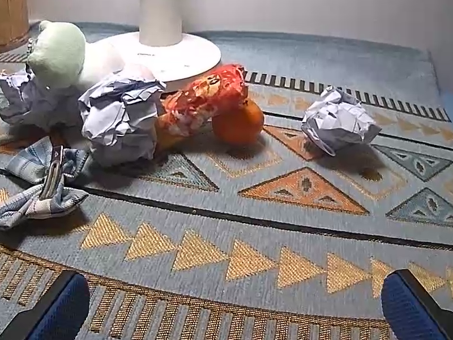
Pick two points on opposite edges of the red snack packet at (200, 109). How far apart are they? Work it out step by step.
Actual size ≈ 3.1 cm
Edge pixels: (186, 86), (208, 123)
Size in pixels = √((208 - 186)² + (123 - 86)²) = 43 px
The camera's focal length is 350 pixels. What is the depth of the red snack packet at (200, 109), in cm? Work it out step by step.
Depth = focal length · actual size / size in pixels = 350 · 3.1 / 43 = 25.2 cm
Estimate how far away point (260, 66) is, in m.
0.386
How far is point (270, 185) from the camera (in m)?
0.231
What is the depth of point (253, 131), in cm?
24.9
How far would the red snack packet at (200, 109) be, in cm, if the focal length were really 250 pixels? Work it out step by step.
Depth = focal length · actual size / size in pixels = 250 · 3.1 / 43 = 18.0 cm
